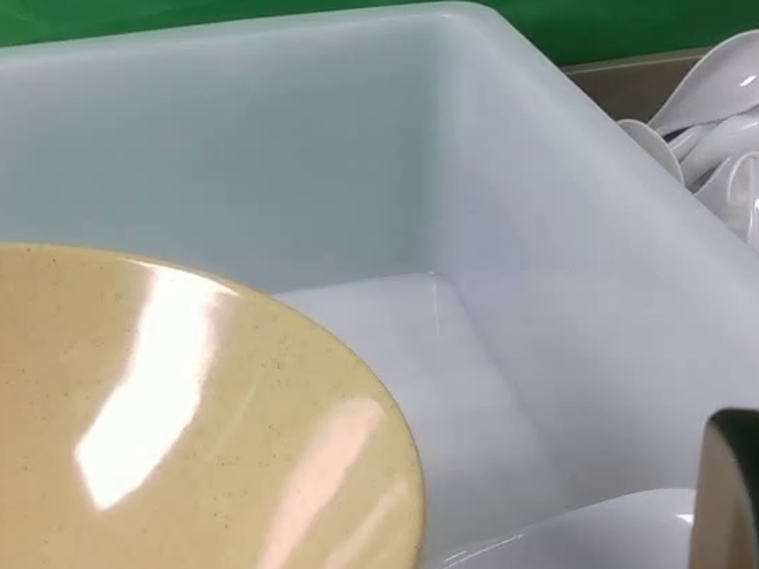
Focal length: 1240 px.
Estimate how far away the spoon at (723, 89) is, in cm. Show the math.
True span ≈ 3.8 cm
Edge pixels: (701, 56), (738, 112)
Apparent span = sqrt((738 - 701)^2 + (112 - 56)^2) = 67 px
Distance = focal length * true span / apparent span = 1240 * 3.8 / 67 = 70.3 cm
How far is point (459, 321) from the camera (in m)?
0.64
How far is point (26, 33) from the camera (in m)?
0.64
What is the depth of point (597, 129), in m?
0.49
